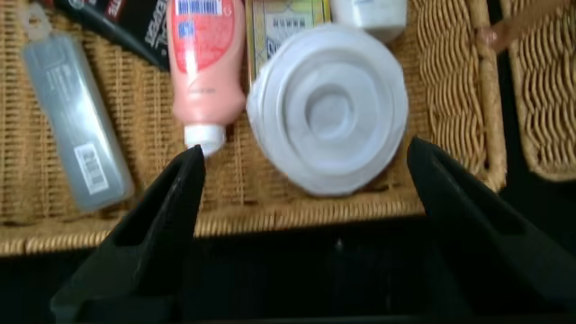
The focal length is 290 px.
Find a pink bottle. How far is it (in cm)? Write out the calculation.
Location: (207, 28)
Edges: (172, 78), (238, 78)
Span in pixels = 238 − 172 = 66 px
True span ≈ 4.4 cm
Distance from the camera = focal length × true span ÷ span in pixels = 290 × 4.4 ÷ 66 = 19.3 cm
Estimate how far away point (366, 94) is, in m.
0.184
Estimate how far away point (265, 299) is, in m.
0.219
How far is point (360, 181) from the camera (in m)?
0.192
